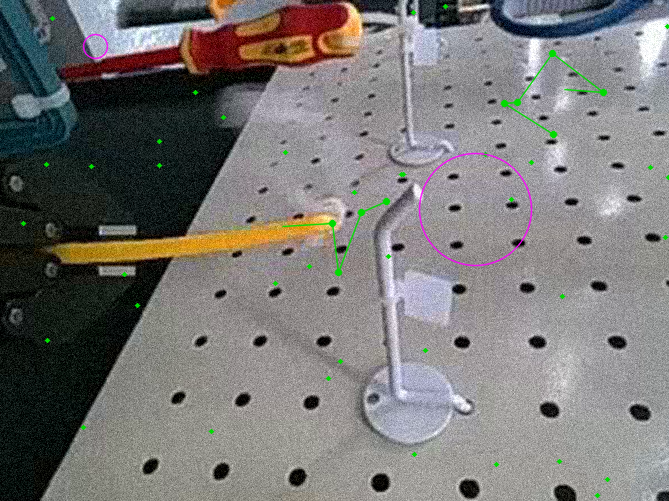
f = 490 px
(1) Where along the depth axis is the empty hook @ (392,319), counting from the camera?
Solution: 14.3 centimetres
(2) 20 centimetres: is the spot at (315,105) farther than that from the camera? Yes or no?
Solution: Yes
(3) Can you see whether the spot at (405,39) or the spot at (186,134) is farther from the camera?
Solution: The spot at (186,134)
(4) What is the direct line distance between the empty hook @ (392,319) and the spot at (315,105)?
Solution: 27.7 centimetres
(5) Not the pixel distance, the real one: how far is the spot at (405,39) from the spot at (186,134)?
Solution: 24.1 centimetres
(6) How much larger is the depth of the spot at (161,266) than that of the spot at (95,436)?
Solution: 9.1 centimetres
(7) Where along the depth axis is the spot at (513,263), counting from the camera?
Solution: 22.4 centimetres
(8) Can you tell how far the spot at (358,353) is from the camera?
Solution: 20.3 centimetres
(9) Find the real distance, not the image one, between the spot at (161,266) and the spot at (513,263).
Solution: 19.4 centimetres
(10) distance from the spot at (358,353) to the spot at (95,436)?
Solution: 11.1 centimetres
